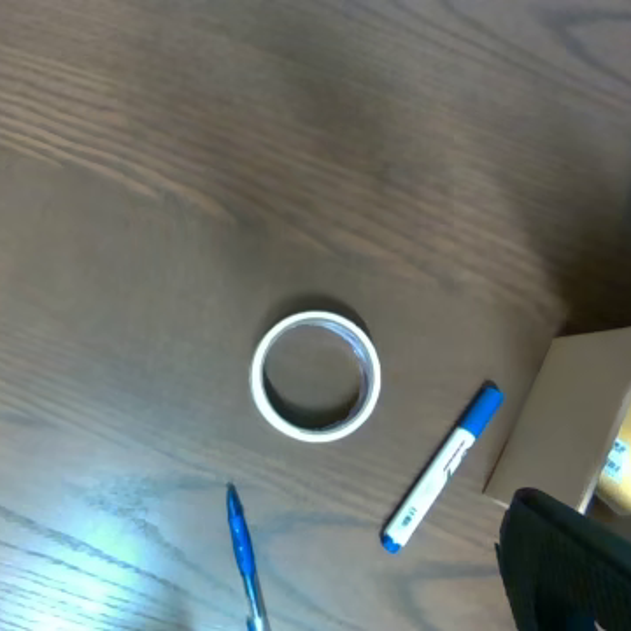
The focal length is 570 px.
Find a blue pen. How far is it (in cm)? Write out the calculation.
Location: (433, 479)
Opposite edges: (386, 549), (496, 387)
Size in pixels = √((496 - 386)² + (549 - 387)²) = 196 px
Actual size ≈ 14.2 cm
Depth = focal length × actual size / size in pixels = 570 × 14.2 / 196 = 41.3 cm
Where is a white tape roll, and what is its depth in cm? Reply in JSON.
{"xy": [312, 318], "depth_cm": 40.7}
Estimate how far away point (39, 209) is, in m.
0.423
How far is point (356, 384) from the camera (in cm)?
42.2
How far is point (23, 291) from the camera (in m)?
0.415
